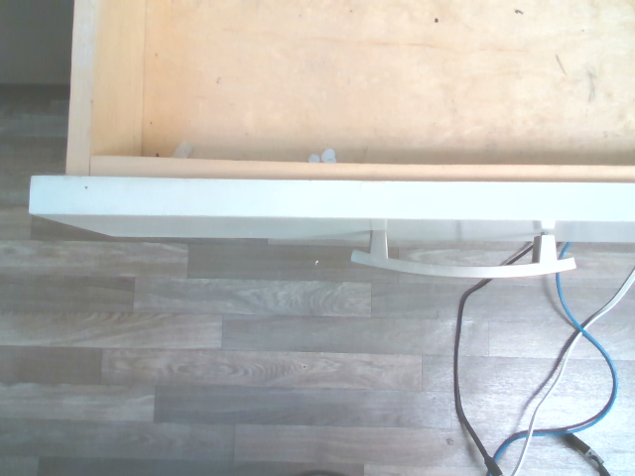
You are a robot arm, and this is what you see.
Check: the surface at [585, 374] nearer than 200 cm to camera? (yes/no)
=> yes
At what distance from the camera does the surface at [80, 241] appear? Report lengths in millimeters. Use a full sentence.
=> The surface at [80, 241] appears at a camera distance of 1139 mm.
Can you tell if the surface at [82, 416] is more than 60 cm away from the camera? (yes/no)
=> yes
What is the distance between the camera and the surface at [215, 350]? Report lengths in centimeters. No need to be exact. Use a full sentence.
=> The surface at [215, 350] has a depth from the camera of 112 cm.
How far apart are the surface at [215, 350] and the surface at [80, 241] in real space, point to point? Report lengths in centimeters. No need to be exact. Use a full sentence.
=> Measured point to point, the surface at [215, 350] and the surface at [80, 241] are 33 cm apart.
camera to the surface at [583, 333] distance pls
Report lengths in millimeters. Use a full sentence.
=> The distance between the lens and the surface at [583, 333] is 1115 mm.
